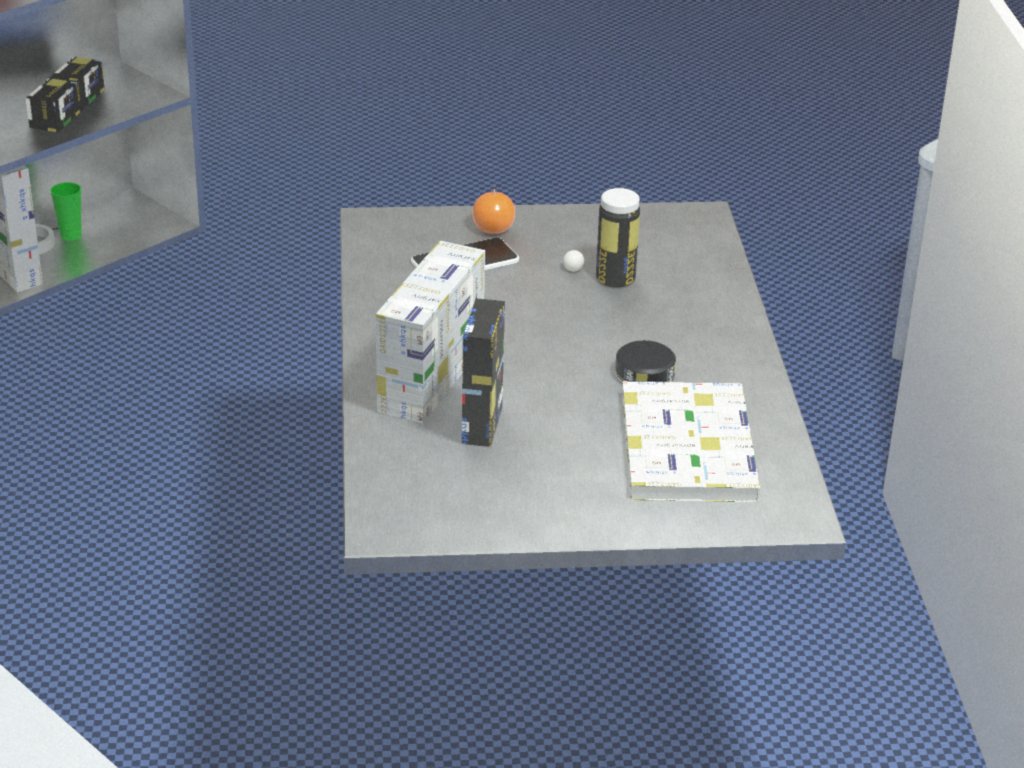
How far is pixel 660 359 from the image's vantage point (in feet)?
9.21

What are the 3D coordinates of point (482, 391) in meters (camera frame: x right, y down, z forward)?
(-0.039, 0.010, 2.634)

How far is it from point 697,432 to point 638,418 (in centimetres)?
8.4

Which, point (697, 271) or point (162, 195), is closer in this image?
point (697, 271)

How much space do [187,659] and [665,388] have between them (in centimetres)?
98.1

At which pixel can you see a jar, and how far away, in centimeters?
(618, 237), 298.2 centimeters

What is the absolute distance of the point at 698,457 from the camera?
2632 millimetres

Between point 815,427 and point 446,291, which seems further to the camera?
point 815,427

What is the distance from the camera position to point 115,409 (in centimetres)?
382.6

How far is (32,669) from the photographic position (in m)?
3.21

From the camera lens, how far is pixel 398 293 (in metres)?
2.70

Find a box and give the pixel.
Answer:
[482, 372]

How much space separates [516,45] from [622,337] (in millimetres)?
2499

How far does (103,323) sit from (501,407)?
157.2 centimetres

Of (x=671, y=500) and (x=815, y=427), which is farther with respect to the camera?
(x=815, y=427)

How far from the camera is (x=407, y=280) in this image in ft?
8.95

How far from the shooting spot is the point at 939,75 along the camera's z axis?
5175 millimetres

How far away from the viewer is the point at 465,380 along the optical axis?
8.623 feet

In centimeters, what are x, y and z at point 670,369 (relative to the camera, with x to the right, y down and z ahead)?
(22.2, -2.0, 279.9)
